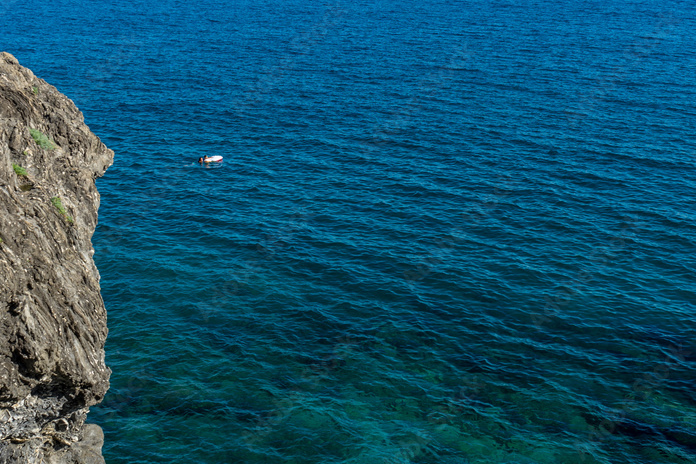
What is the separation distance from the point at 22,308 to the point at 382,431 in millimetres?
23031

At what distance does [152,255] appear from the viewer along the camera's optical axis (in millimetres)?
56471

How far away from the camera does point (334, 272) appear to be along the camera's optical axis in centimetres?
5536

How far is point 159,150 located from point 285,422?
42910 mm

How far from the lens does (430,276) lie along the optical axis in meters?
55.0

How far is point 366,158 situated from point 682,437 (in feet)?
142

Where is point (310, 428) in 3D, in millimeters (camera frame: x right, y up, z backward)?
(-2109, -11055, -40091)

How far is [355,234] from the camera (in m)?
60.6

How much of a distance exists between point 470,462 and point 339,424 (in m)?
7.54

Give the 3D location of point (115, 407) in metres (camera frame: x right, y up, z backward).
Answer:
(-13.28, -10.03, -40.76)

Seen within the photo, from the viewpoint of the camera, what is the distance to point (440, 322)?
49726 mm

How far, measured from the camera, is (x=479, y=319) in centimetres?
5014

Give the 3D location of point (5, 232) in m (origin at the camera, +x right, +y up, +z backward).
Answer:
(-11.04, -0.02, -23.22)

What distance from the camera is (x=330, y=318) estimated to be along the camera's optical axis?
49924 mm

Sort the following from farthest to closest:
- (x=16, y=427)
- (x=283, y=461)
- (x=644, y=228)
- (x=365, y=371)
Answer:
(x=644, y=228), (x=365, y=371), (x=283, y=461), (x=16, y=427)

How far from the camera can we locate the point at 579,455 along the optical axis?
38795 millimetres

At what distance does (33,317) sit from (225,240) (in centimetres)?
3584

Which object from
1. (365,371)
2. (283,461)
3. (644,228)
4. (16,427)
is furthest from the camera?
(644,228)

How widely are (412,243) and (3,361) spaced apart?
40309mm

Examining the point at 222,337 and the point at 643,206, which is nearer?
the point at 222,337

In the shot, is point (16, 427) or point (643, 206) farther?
point (643, 206)

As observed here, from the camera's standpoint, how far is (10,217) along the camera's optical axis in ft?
78.2

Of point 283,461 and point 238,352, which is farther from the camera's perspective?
point 238,352
